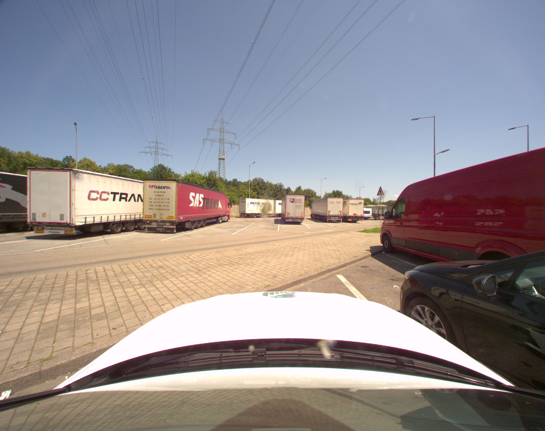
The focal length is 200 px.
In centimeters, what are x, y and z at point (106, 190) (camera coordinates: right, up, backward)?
(-1129, 156, -1359)

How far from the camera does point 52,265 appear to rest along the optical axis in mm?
6073

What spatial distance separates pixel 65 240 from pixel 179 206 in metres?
6.38

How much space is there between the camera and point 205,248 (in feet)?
29.6

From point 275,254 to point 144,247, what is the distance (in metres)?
6.64

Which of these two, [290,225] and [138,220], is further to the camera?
[290,225]

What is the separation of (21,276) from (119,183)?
12164 millimetres

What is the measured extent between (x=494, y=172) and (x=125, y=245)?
531 inches

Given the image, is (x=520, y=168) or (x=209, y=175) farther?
(x=209, y=175)

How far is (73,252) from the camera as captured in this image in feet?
27.4

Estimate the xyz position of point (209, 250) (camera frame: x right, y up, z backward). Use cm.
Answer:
(-271, -146, -833)

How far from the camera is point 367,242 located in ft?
32.8

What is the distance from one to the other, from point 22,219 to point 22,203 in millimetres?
1133

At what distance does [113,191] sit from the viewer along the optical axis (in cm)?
1417

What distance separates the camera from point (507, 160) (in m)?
3.63

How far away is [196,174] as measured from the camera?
44.4 metres

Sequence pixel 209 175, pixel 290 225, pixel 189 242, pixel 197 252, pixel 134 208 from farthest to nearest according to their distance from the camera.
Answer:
pixel 209 175, pixel 290 225, pixel 134 208, pixel 189 242, pixel 197 252

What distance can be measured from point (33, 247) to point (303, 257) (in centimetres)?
1289

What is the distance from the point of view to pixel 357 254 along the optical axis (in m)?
7.34

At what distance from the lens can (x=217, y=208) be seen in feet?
81.4

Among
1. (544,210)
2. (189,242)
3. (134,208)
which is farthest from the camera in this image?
(134,208)

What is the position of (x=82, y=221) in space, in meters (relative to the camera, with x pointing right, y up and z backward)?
(-11.39, -0.43, -12.00)

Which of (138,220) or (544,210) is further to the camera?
(138,220)
